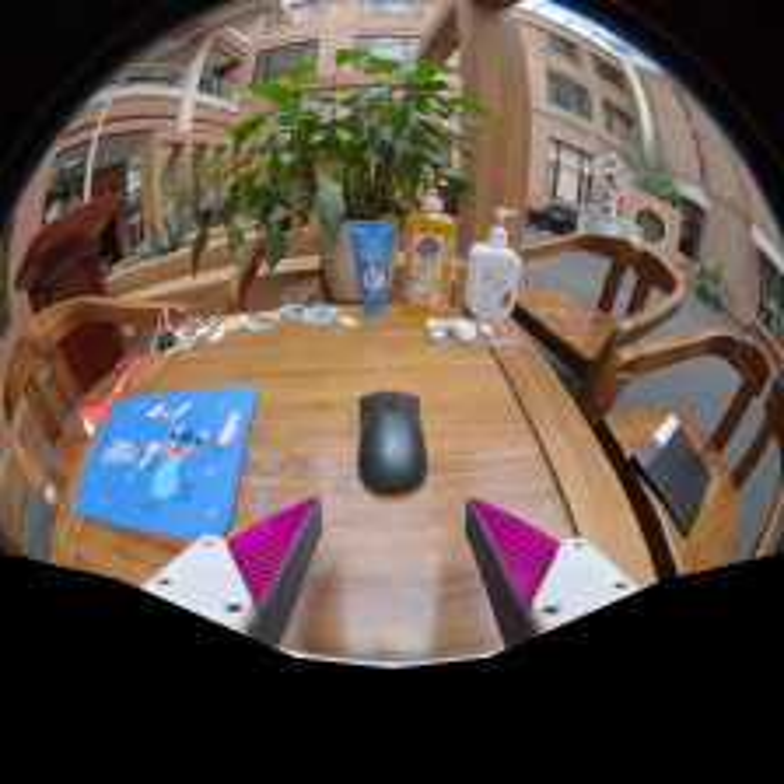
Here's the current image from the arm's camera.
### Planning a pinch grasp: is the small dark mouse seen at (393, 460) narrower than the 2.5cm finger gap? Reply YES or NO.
NO

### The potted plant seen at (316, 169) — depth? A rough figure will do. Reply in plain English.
From the lens, the potted plant seen at (316, 169) is about 0.66m away.

